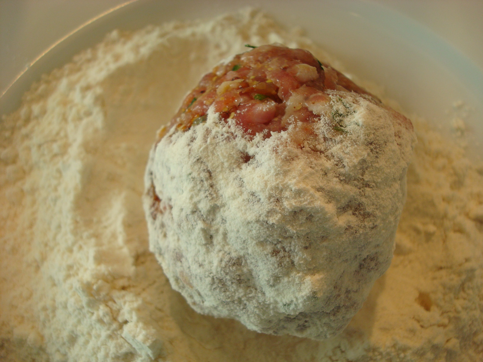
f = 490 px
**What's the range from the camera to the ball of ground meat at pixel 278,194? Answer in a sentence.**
I'd say 9.9cm.

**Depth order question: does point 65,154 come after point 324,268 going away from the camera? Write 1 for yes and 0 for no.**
1

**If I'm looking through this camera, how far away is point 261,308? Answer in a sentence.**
It's roughly 11.0cm from the lens.

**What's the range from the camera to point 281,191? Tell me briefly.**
Looks like 9.9cm.

